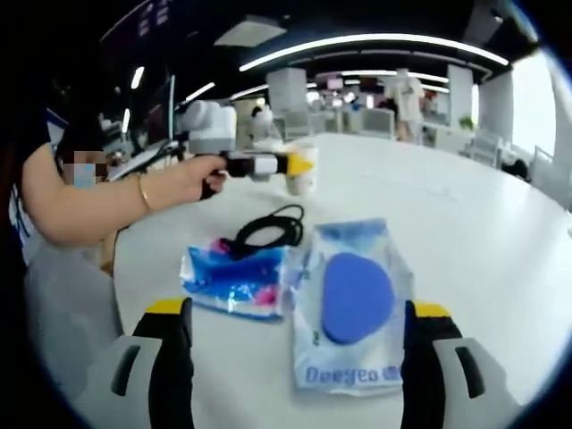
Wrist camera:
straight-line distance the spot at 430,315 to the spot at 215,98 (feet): 19.5
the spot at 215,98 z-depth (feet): 14.1
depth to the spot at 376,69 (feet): 12.0
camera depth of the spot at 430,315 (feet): 0.2
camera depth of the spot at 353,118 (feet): 12.4
